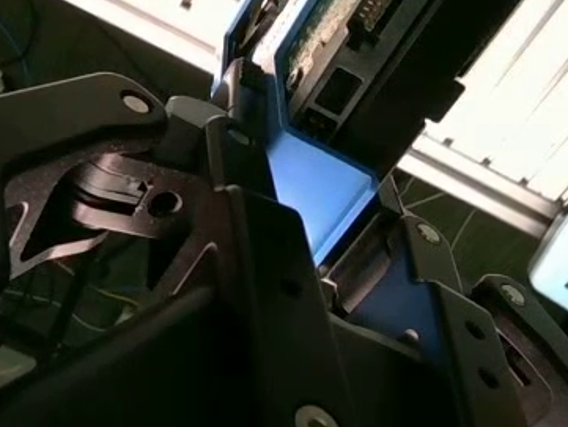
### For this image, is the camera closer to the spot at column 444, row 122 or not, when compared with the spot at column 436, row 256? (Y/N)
N

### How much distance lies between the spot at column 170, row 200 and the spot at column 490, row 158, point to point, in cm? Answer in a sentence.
The spot at column 170, row 200 and the spot at column 490, row 158 are 46.5 cm apart.

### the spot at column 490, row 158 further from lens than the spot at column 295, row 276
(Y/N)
Y

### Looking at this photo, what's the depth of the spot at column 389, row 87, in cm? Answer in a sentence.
Seen from the camera, the spot at column 389, row 87 lies at a depth of 12.5 cm.

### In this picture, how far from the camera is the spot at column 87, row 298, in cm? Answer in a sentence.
The scene depth at the spot at column 87, row 298 is 169.0 cm.

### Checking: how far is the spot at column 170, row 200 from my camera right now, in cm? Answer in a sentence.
The range from the camera to the spot at column 170, row 200 is 11.3 cm.

